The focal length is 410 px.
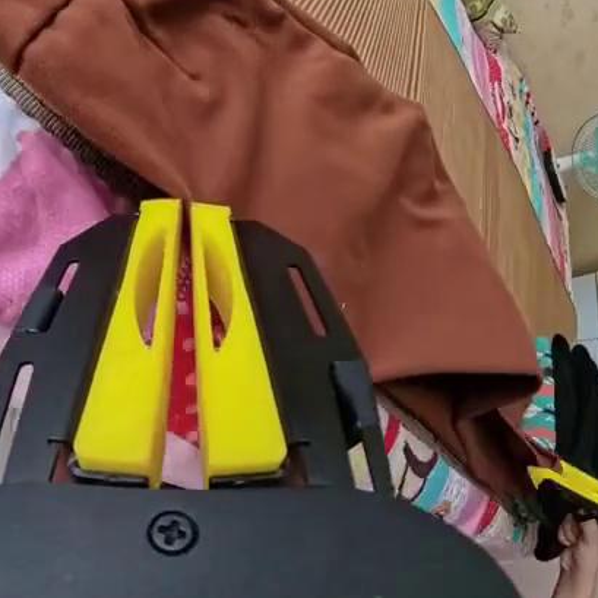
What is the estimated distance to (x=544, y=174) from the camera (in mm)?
1699

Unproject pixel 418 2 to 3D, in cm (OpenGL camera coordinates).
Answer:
(31.8, 64.8, -77.8)

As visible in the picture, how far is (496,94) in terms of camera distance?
1.27 m

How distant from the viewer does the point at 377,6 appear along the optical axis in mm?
598

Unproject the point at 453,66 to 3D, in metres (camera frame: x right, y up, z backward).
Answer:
(0.402, 0.524, -0.865)

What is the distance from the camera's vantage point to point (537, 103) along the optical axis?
5.921 feet

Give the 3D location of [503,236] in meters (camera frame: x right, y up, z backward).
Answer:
(0.499, 0.128, -0.946)

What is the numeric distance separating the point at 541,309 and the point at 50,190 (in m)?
1.35

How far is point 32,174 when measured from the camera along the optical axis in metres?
0.19

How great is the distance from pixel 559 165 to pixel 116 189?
223.2cm

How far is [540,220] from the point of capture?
1.38m

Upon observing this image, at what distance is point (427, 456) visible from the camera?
525 mm

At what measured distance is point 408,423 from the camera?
1.535ft

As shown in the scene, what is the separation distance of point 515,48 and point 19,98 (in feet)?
7.00

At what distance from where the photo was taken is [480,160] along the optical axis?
2.938ft

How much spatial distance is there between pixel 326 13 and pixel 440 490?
680mm
